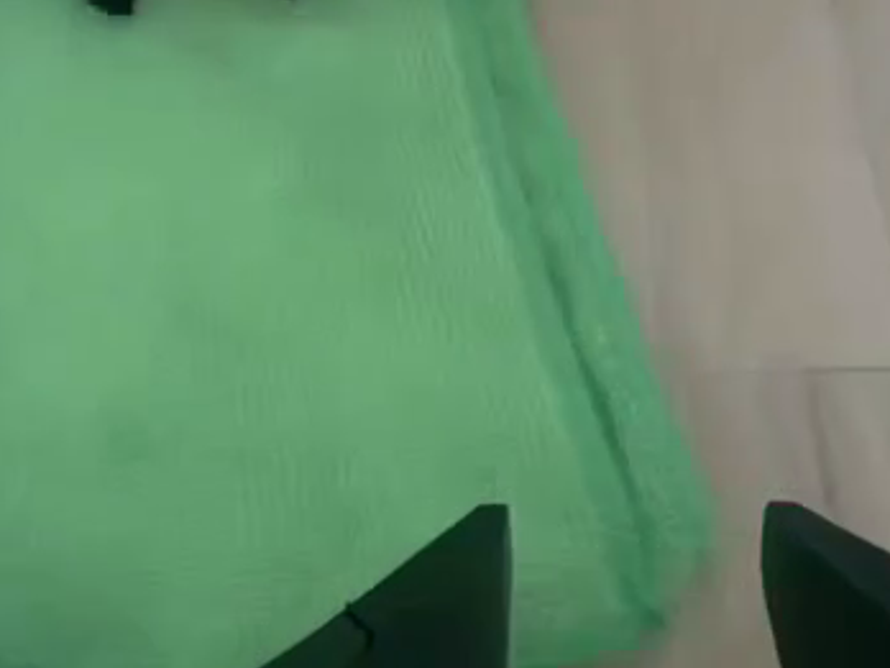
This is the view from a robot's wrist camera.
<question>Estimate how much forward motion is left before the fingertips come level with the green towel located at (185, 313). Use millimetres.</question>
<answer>47</answer>
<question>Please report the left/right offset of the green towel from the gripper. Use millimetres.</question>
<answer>left: 78</answer>
